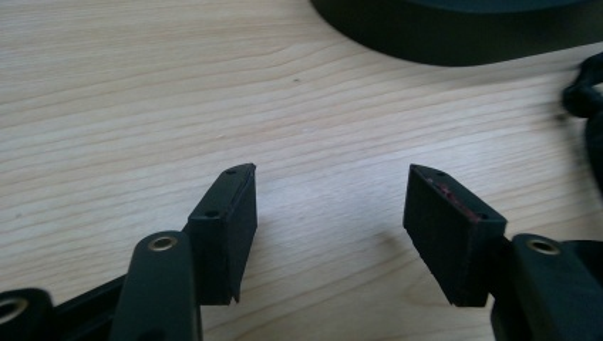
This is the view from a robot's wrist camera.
Input: Would you say point (x=107, y=26) is behind point (x=380, y=260), depth-wise, from the camera's view?
[A] Yes
[B] No
Output: [A]
Input: Give the range difference of point (x=435, y=120) relative to point (x=336, y=198).
[A] 0.02 metres
[B] 0.01 metres
[C] 0.04 metres
Output: [A]
Input: distance from camera to point (x=287, y=87)?
[A] 0.26 metres
[B] 0.15 metres
Output: [B]
Input: What's the distance to point (x=492, y=165) from the camera position?
[A] 0.13 metres
[B] 0.36 metres
[C] 0.21 metres
Output: [A]
Input: How far off is point (x=525, y=101) from whoever took this picture?
[A] 0.15 metres
[B] 0.09 metres
[C] 0.05 metres
Output: [A]
Input: Kindly provide the distance between point (x=336, y=198) and point (x=492, y=165).
[A] 0.07 metres
[B] 0.04 metres
Output: [A]
